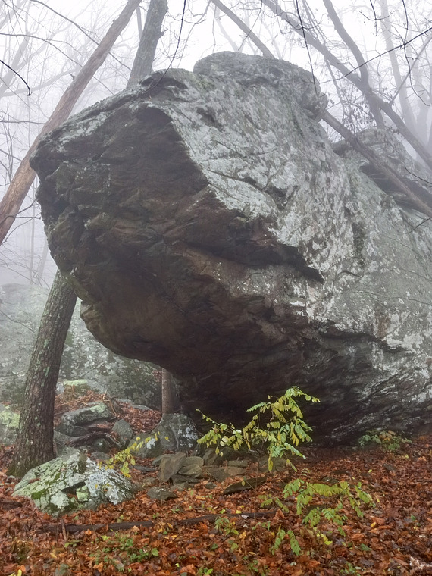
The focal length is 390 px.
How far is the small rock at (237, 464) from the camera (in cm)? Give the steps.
Edges: (226, 464), (248, 464)
Physical span ≈ 36.3 cm
Span in the image = 248 - 226 = 22 px
Distance = focal length · physical span / span in the image = 390 · 36.3 / 22 = 643.5 cm
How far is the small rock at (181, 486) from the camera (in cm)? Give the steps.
Edges: (171, 488), (189, 484)
Physical span ≈ 26.6 cm
Span in the image = √((189 - 171)² + (488 - 484)²) = 18 px
Distance = focal length · physical span / span in the image = 390 · 26.6 / 18 = 576.3 cm
